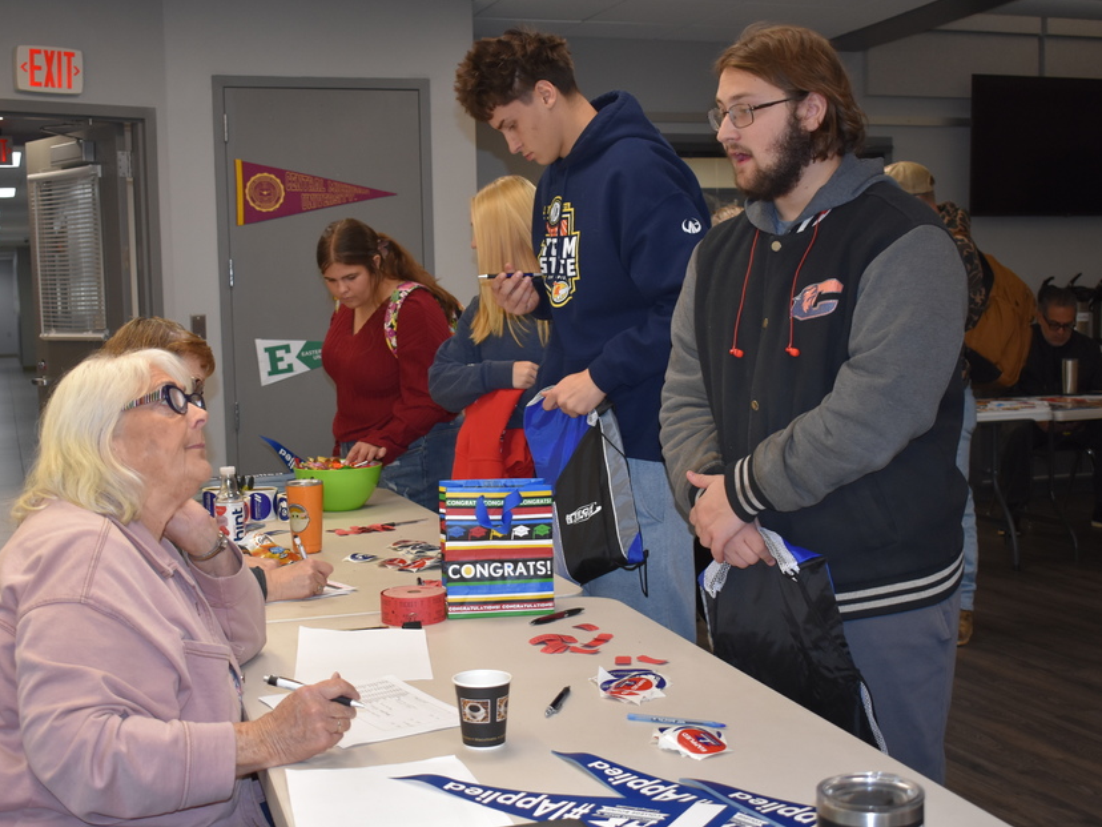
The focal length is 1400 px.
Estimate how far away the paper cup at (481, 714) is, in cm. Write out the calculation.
Opposite edges: (481, 669), (481, 750)
Physical span ≈ 10.8 cm
Span in pixels = 750 − 669 = 81 px
Distance from the camera = focal length × physical span / span in pixels = 1400 × 10.8 / 81 = 186.7 cm
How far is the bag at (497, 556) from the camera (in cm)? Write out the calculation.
Opposite edges: (497, 479), (497, 616)
Physical span ≈ 25.7 cm
Span in pixels = 616 − 479 = 137 px
Distance from the camera = focal length × physical span / span in pixels = 1400 × 25.7 / 137 = 262.6 cm
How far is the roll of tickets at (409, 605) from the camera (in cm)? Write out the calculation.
Opposite edges: (380, 607), (446, 604)
Physical span ≈ 12.2 cm
Span in pixels = √((446 − 380)² + (607 − 604)²) = 66 px
Distance from the camera = focal length × physical span / span in pixels = 1400 × 12.2 / 66 = 258.8 cm
